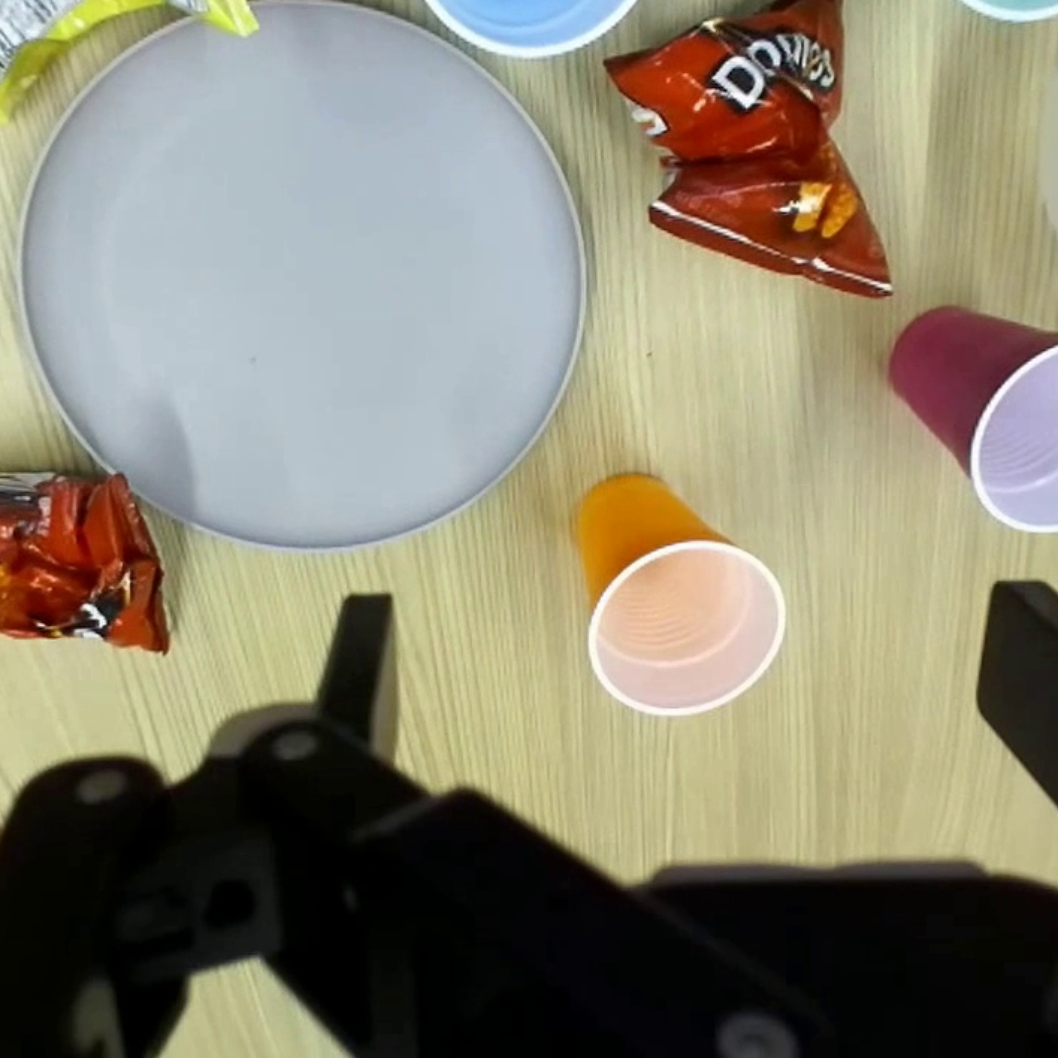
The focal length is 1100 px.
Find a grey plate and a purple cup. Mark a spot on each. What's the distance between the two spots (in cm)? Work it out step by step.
Grey plate: at (299, 263), depth ≈ 52.5 cm
Purple cup: at (1043, 402), depth ≈ 53.2 cm
Offset across the image ≈ 36.6 cm
Depth offset = 53.2 − 52.5 = 0.7 cm
Distance = √(offset across the image² + depth offset²) = √(36.6² + 0.7²) = 36.6 cm
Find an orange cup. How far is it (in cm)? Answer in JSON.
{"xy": [685, 592], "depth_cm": 60.6}
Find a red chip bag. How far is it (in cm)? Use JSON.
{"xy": [731, 91], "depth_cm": 47.2}
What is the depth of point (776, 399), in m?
0.59
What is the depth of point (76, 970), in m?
0.09
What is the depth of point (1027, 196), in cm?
55.0
